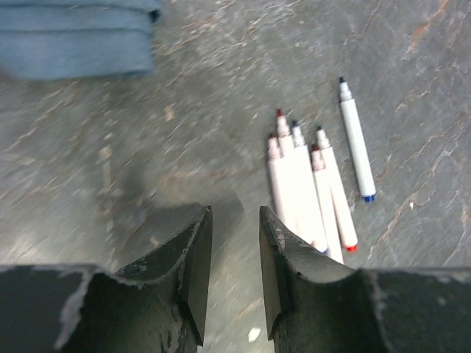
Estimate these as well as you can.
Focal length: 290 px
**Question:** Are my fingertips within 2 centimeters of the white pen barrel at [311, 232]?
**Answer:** no

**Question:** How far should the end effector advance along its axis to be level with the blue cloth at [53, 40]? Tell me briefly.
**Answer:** About 2.6 centimeters along the axis.

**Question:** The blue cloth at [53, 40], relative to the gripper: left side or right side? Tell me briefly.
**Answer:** Left for the blue cloth at [53, 40].

